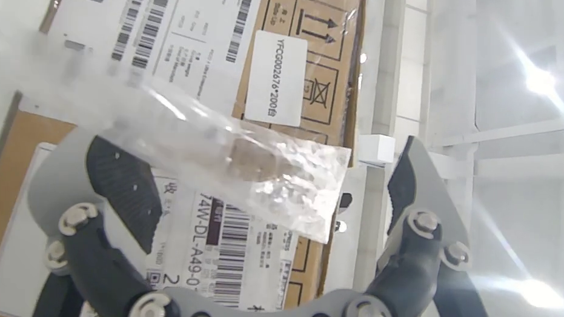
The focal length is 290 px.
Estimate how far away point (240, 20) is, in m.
0.156
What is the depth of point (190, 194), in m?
0.137
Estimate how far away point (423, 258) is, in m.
0.073
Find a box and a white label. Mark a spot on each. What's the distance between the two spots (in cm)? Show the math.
Box: at (192, 6), depth ≈ 15.1 cm
White label: at (278, 68), depth ≈ 15.6 cm
Offset across the image ≈ 5.6 cm
Depth offset = 15.6 - 15.1 = 0.5 cm
Distance = √(offset across the image² + depth offset²) = √(5.6² + 0.5²) = 5.6 cm
